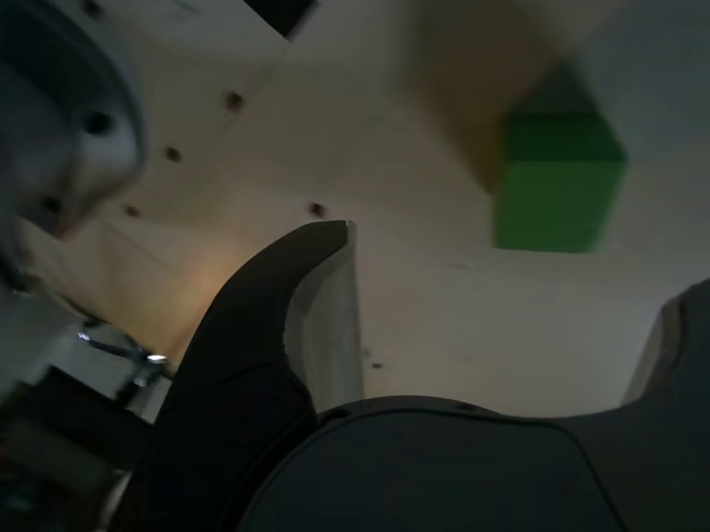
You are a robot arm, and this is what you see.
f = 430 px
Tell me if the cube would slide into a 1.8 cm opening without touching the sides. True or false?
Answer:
false
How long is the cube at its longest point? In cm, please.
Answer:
5.5
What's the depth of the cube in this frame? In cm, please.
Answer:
15.2
